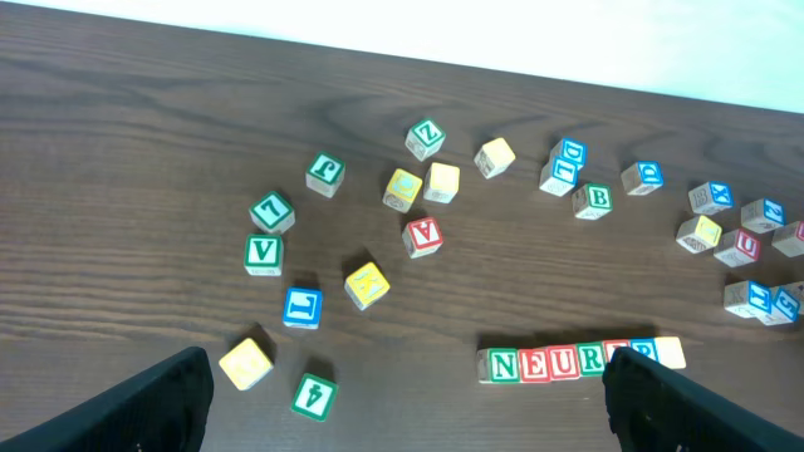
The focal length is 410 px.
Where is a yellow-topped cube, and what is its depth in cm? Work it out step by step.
Position in the image: (246, 364)
Edges: (233, 349), (258, 380)
Apparent span = √((258 − 233)² + (380 − 349)²) = 40 px
Actual span ≈ 3.2 cm
Distance = focal length × actual span ÷ apparent span = 410 × 3.2 ÷ 40 = 32.8 cm
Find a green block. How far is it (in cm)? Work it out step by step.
Position in the image: (591, 350)
Edges: (589, 343), (594, 374)
Apparent span = √((594 − 589)² + (374 − 343)²) = 31 px
Actual span ≈ 2.9 cm
Distance = focal length × actual span ÷ apparent span = 410 × 2.9 ÷ 31 = 38.4 cm
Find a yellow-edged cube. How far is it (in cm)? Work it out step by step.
Position in the image: (403, 187)
Edges: (393, 208), (410, 173)
Apparent span = √((410 − 393)² + (208 − 173)²) = 39 px
Actual span ≈ 4.0 cm
Distance = focal length × actual span ÷ apparent span = 410 × 4.0 ÷ 39 = 42.1 cm
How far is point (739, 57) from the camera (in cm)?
52.9
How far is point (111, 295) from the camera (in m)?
0.35
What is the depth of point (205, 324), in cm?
36.2
